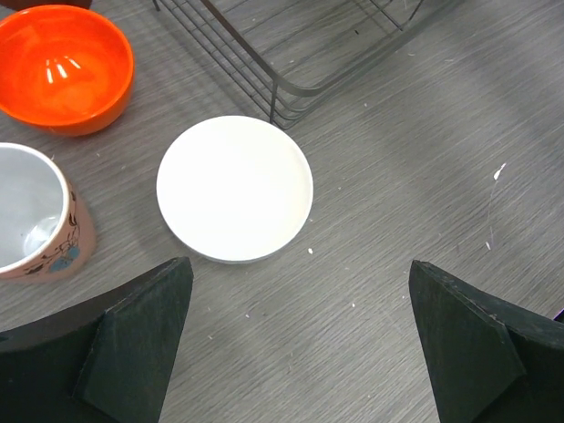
Question: If a marble started at the orange bowl at <55, 58> and rolled straight toward the left edge of the photo, would it cross the photo's centre line?
Answer: No

Question: Would an arrow drawn from the gripper pointing away from the mug aim to the left or right?
Answer: Right

Question: Stitching this image onto the right end of a panorama, would the mug sit nearer the stitch line than the far edge?
Answer: Yes

Question: With the gripper at the image centre, which of its sides is more likely to bump the orange bowl at <55, 58>, right or left?
Answer: Left

